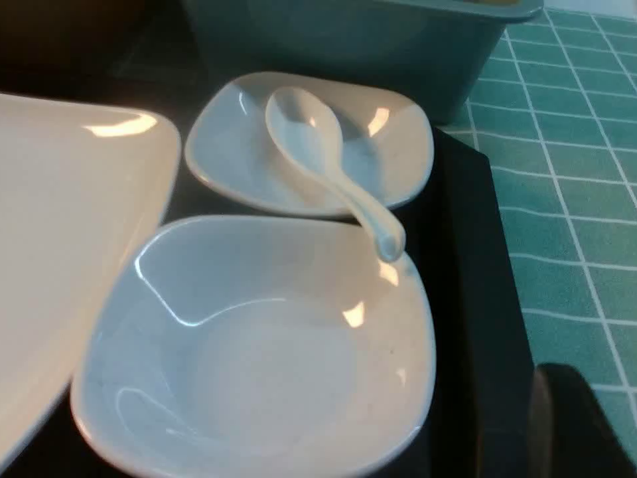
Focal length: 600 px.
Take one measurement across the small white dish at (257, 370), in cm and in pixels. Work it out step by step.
Physical size: about 12.3 cm
Edge pixels: (89, 347), (434, 347)
Apparent size = 434 - 89 = 345 px
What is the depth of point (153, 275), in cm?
24.5
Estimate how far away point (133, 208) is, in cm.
30.3
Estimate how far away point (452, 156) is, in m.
0.330
